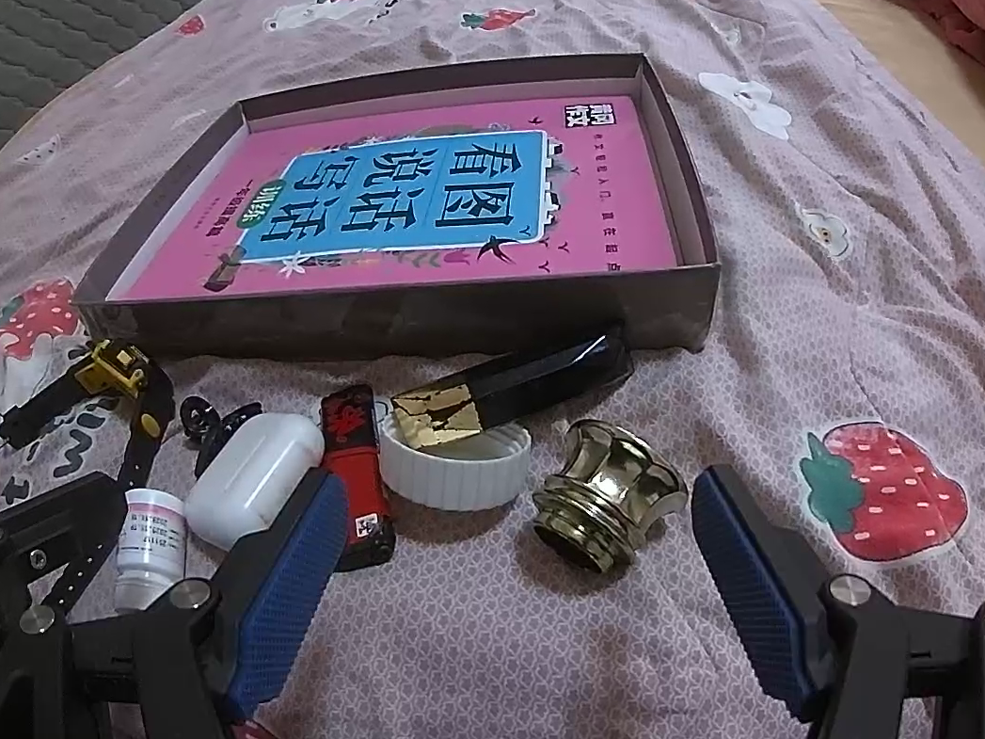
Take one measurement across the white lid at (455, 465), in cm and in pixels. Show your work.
Actual span ~ 4.7 cm
Edge pixels: (380, 459), (527, 471)
Apparent span = sqrt((527 - 380)**2 + (471 - 459)**2) = 147 px
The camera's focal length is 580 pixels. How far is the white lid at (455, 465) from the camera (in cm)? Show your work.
Distance = focal length * actual span / apparent span = 580 * 4.7 / 147 = 18.5 cm
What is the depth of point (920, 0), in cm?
59.3
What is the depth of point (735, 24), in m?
0.47
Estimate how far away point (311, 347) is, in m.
0.23
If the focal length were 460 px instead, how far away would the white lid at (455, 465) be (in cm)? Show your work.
Distance = focal length * actual span / apparent span = 460 * 4.7 / 147 = 14.7 cm
